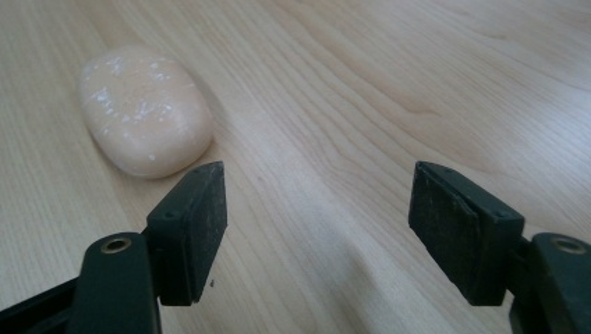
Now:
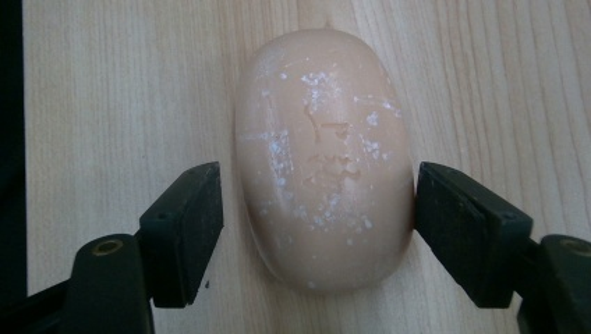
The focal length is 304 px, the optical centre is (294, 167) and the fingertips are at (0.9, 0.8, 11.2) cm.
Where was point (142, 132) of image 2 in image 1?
[19, 154]
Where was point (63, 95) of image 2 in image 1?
out of view
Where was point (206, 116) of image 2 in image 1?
[67, 126]
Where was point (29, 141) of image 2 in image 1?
out of view
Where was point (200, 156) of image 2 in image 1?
[68, 149]
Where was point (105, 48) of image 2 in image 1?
out of view
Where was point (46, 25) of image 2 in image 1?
out of view
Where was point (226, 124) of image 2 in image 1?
[83, 125]
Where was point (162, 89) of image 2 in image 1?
[29, 125]
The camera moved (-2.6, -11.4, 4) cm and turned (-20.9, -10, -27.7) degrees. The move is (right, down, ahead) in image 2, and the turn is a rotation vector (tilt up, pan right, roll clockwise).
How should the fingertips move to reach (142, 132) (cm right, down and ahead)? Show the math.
In image 1: (19, 154)
Lens distortion: small
Corrected for the turn = (19, 154) rotated by (20.9, 10, 27.7) degrees = (131, -74)
Shift in y = -74 - 132 = -206 px
Pixels from centre = -74 - 167 = -241 px
Depth = (focal length * move down - pixels from centre * move ahead) / shift = (304 * (-11.4) - (-241) * 4) / (-206) = (-3465.6 - (-964)) / (-206) = -2501.6 / (-206) = 12.1 cm
Right of the camera = (x - centre x) * depth / focal length = (142 - 294) * 12.1 / 304 = -6.0 cm
Down from the camera = (y - centre y) * depth / focal length = (132 - 167) * 12.1 / 304 = -1.4 cm
From the fingertips = (right, down, depth) - fingertips = (-6.0, -1.4, 12.1) - (0.9, 0.8, 11.2) = (-6.9, -2.2, 0.9) cm
Is that point where the fingertips would close? no
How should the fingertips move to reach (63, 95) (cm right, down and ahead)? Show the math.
In image 1: out of view, so can't triangulate
Depth ~ 12.2 cm
Right of the camera ~ -9.4 cm
Down from the camera ~ -3.0 cm
From the fingertips = (right, down, depth) - fingertips = (-9.4, -3.0, 12.2) - (0.9, 0.8, 11.2) = (-10.3, -3.8, 1.0) cm
Is that point where the fingertips would close? no
